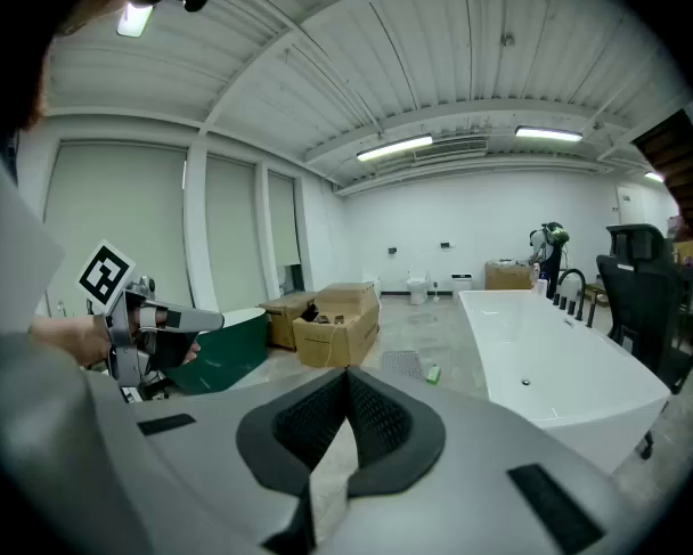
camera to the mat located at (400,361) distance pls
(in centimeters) 141.8 cm
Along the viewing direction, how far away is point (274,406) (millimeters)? 62 mm
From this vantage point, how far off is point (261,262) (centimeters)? 233.6 cm
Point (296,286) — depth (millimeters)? 3220 mm
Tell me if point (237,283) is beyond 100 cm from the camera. yes
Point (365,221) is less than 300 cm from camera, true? no
